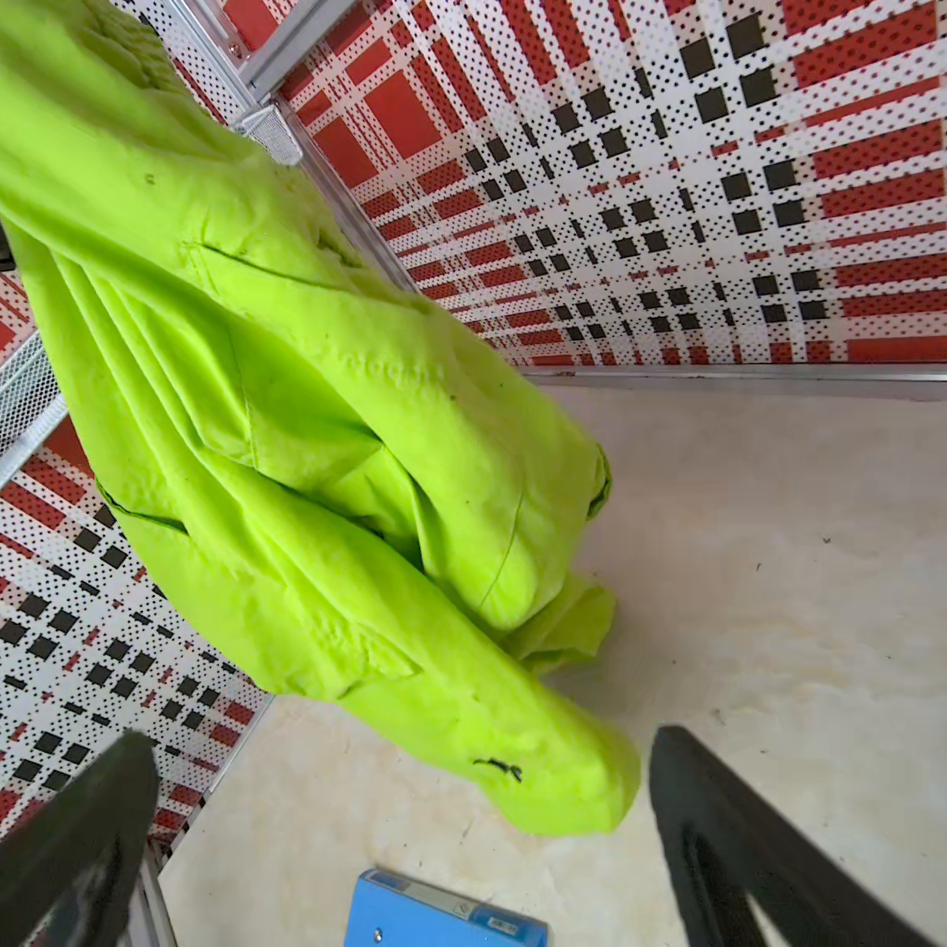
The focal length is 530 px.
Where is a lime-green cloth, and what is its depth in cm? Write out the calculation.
Pixel: (354, 491)
Edge pixels: (123, 526), (366, 264)
Size in pixels = sqrt((366 - 123)**2 + (526 - 264)**2) = 357 px
True size ~ 13.8 cm
Depth = focal length * true size / size in pixels = 530 * 13.8 / 357 = 20.5 cm
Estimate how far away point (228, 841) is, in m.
0.569
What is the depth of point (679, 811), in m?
0.087
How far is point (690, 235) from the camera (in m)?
0.486
